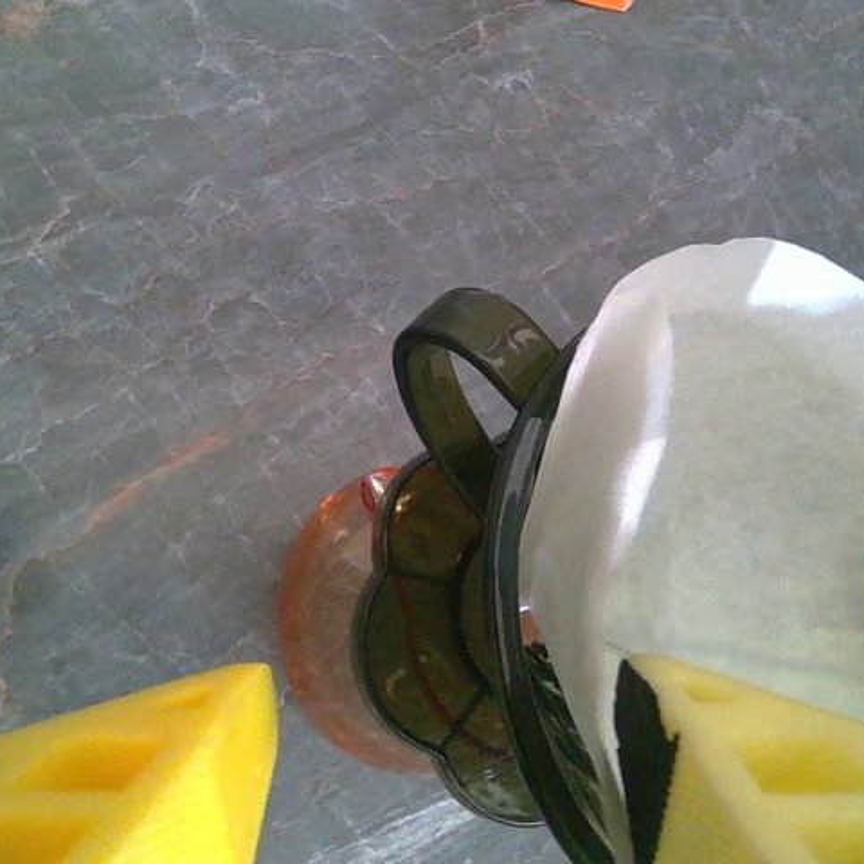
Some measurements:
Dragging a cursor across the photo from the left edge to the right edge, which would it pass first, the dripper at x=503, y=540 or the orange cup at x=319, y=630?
the orange cup
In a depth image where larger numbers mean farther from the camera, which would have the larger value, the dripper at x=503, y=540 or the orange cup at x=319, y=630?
the orange cup
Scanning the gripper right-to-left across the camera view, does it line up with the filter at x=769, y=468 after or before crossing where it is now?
before
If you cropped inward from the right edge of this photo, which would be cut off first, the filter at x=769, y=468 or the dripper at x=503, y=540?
the filter
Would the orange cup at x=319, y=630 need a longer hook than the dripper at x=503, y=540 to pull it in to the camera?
yes
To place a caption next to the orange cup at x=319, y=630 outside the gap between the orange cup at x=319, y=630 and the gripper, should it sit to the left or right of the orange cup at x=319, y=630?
left
